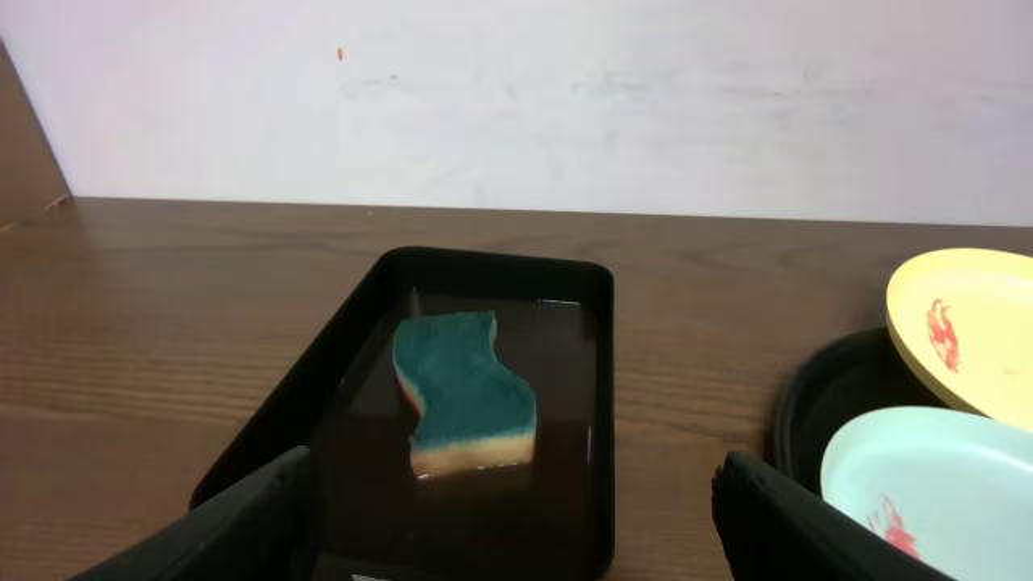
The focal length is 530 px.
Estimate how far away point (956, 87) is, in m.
0.529
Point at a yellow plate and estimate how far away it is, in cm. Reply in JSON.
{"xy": [959, 292], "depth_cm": 39.6}
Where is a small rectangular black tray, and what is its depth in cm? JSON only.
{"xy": [501, 523], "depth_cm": 26.6}
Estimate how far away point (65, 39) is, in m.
0.523
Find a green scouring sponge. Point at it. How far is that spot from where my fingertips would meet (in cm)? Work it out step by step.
Where the fingertips would meet: at (515, 477), depth ≈ 9.5 cm
Green scouring sponge: at (472, 397), depth ≈ 30.4 cm
Forward = object depth - fingertip depth = 30.4 - 9.5 = 20.9 cm
Right of the fingertips ≈ -2.7 cm
Down from the fingertips ≈ 2.8 cm
Total distance = √(forward² + right² + down²) = √(20.9² + (-2.7)² + 2.8²) = 21.3 cm
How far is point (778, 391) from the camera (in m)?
0.357
